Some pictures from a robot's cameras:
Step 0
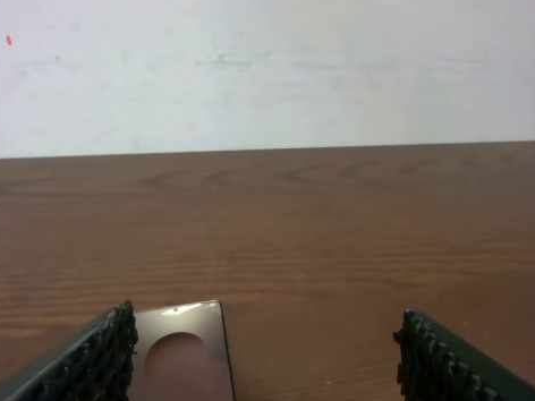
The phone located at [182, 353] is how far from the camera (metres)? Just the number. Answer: 0.285
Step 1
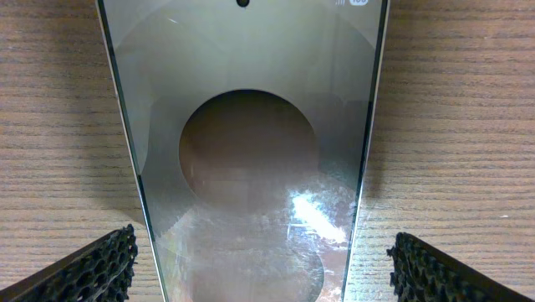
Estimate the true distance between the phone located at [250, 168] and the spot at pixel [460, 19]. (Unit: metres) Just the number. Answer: 0.083
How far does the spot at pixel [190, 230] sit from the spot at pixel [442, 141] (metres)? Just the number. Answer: 0.103
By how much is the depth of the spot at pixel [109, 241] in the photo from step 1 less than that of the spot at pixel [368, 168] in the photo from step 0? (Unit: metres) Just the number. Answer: 0.510
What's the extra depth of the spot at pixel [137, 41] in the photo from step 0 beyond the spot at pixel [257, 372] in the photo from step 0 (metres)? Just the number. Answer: 0.235
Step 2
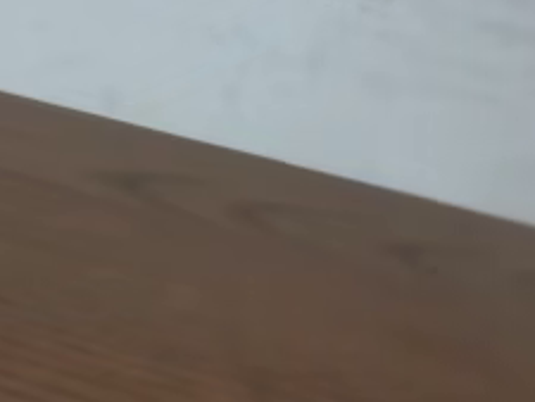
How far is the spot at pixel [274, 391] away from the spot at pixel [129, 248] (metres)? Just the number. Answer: 0.128
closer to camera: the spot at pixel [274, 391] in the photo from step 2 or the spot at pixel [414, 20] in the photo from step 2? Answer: spot at pixel [274, 391] in the photo from step 2
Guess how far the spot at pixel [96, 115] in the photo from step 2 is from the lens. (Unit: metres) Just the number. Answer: 0.605
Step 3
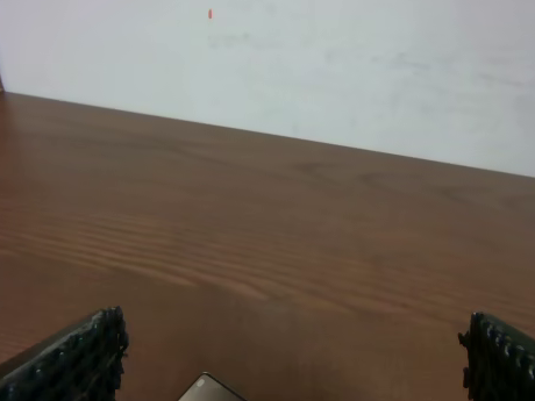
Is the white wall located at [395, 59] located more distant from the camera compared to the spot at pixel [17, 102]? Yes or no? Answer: No
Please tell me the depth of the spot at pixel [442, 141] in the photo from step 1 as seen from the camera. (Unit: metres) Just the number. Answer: 0.100
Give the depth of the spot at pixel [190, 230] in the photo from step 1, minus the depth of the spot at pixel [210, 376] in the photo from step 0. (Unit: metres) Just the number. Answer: -0.161
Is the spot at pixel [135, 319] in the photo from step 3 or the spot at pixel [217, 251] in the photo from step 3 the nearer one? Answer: spot at pixel [135, 319] in the photo from step 3
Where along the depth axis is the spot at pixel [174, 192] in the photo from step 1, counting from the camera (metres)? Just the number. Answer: 0.102
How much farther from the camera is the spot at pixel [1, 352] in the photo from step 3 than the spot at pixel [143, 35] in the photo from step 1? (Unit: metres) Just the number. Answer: 0.186
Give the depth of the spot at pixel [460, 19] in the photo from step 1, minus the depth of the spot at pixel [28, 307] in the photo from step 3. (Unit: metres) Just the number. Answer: -0.215
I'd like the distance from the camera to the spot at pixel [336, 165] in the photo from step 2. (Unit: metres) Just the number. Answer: 0.638
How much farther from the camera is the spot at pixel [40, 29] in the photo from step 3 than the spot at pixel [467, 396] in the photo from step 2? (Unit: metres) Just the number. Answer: 0.172
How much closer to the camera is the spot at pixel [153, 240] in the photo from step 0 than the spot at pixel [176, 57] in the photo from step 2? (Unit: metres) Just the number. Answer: 0.189
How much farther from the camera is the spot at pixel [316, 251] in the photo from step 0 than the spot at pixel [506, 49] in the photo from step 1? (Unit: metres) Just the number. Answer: 0.313
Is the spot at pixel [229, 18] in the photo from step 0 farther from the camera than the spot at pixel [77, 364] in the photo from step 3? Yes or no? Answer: Yes
